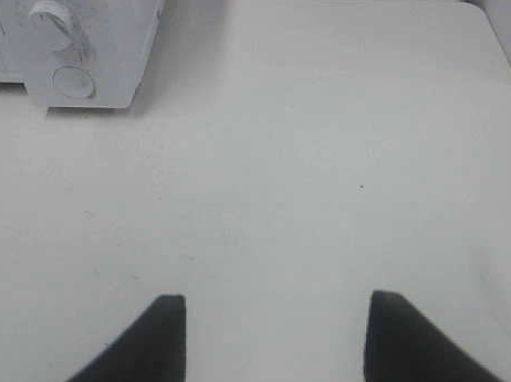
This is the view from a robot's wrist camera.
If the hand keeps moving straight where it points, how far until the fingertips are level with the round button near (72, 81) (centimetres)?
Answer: 40.8 cm along the approach axis.
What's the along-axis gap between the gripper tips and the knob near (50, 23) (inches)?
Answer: About 14.2 in.
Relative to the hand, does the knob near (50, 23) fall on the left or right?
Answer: Looks like left.
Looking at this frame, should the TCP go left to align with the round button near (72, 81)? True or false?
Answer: True
